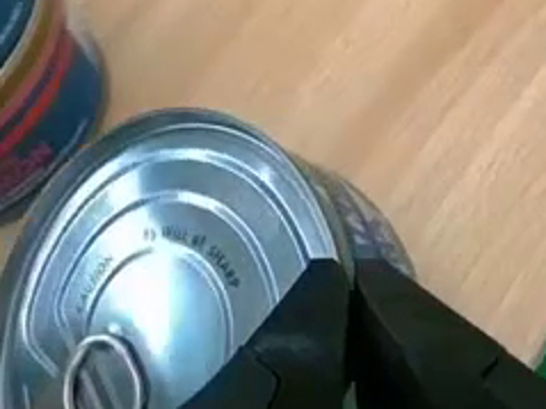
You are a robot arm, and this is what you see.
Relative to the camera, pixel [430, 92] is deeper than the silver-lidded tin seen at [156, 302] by 6 centimeters.
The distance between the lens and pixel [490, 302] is 16 centimeters.
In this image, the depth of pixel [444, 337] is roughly 8 centimeters.
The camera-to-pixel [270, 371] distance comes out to 7 centimeters.
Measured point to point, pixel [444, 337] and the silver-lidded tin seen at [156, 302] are 6 centimeters apart.
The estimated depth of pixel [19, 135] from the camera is 19 centimeters.
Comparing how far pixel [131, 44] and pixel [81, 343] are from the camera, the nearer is pixel [81, 343].
